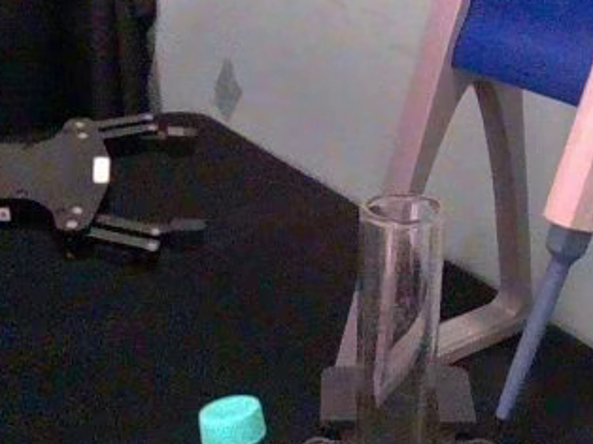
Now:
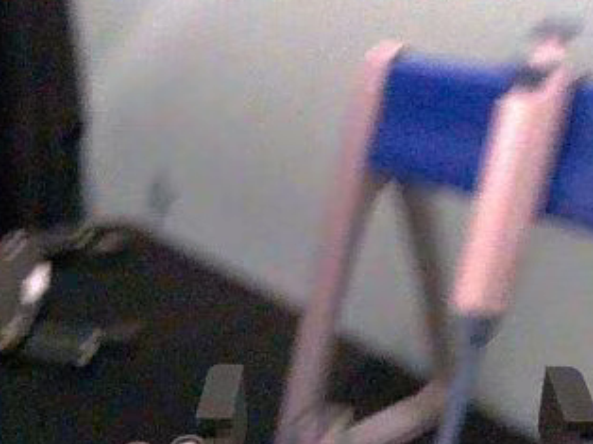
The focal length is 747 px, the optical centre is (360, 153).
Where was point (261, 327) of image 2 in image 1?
[331, 226]
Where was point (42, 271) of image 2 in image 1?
[113, 152]
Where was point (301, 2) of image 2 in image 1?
out of view
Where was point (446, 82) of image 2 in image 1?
out of view
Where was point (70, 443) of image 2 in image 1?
[137, 329]
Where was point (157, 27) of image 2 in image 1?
out of view
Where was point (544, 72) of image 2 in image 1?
out of view
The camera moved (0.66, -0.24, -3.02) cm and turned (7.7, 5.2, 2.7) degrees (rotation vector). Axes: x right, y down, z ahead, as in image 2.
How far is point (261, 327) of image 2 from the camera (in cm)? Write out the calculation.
Match in image 1: (331, 226)
Lens distortion: small
Without the rotation = (331, 226) rotated by (-7.7, -5.2, -2.7) degrees = (267, 333)
Shift in x = 267 − 261 = 6 px, too small to triangulate
Depth ≈ 67.8 cm
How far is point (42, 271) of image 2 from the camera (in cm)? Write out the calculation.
Match in image 1: (113, 152)
Lens distortion: small
Without the rotation = (113, 152) rotated by (-7.7, -5.2, -2.7) degrees = (35, 269)
Shift in x = 35 − 42 = -7 px, too small to triangulate
Depth ≈ 44.1 cm
